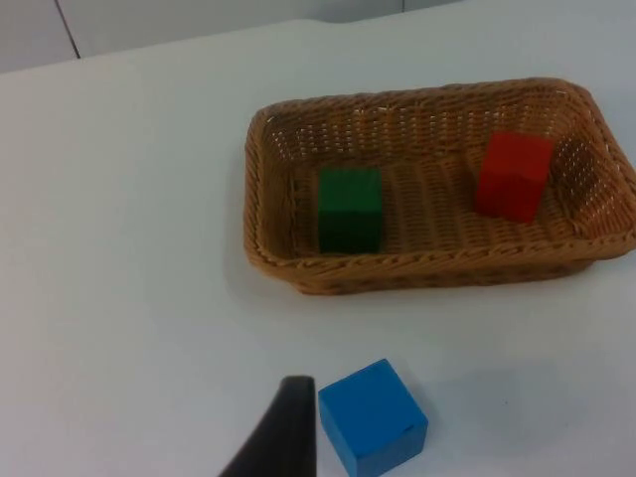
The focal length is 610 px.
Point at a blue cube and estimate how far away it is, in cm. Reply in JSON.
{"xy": [372, 416], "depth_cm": 36.5}
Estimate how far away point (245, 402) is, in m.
0.427
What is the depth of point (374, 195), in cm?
46.5
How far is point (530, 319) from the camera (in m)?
0.461
